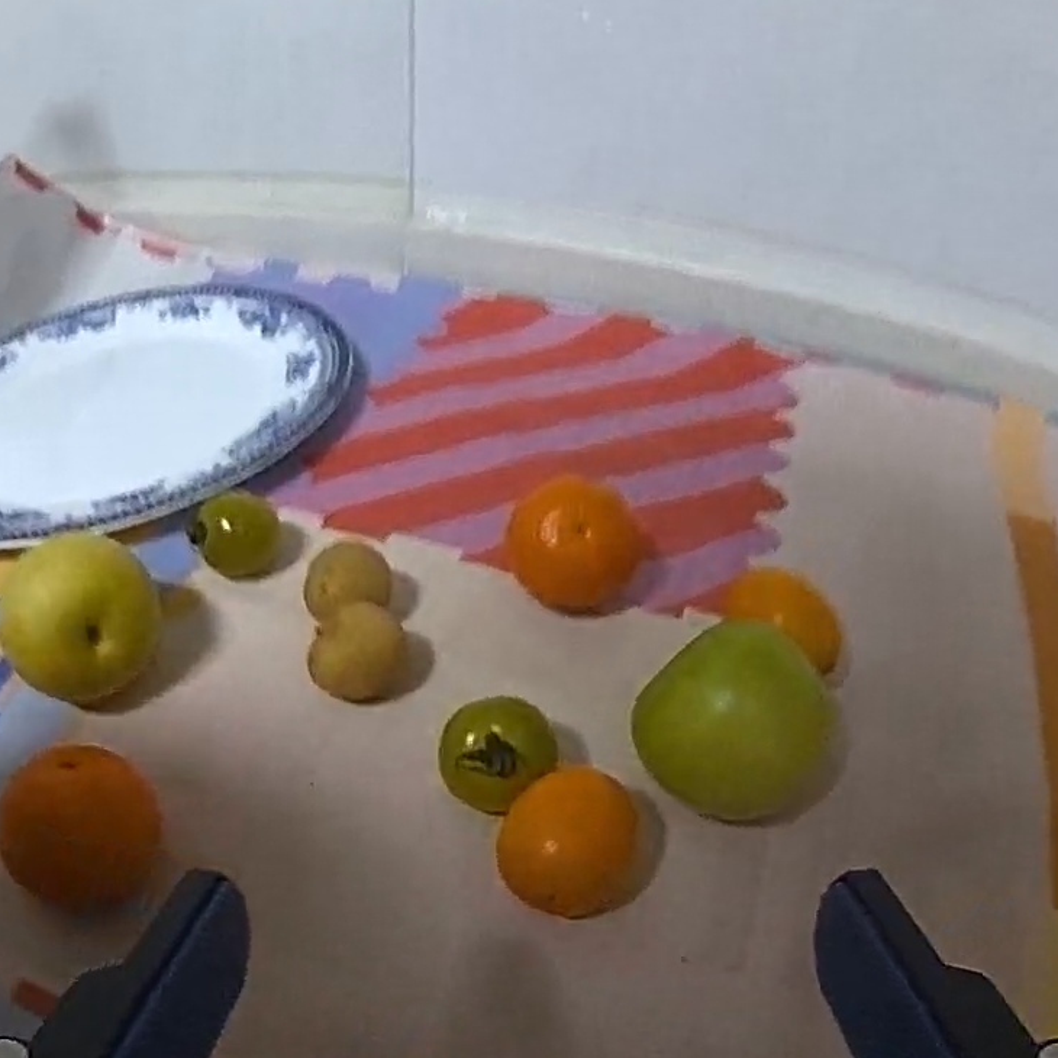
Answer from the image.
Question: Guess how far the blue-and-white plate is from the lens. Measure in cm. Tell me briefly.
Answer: Its depth is about 36.0 centimeters.

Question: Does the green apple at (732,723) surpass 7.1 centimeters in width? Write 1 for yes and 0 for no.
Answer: 0

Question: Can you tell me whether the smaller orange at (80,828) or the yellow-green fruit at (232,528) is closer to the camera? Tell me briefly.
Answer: Should be the smaller orange.

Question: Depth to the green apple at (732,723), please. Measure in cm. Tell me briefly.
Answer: The depth is 20.3 centimeters.

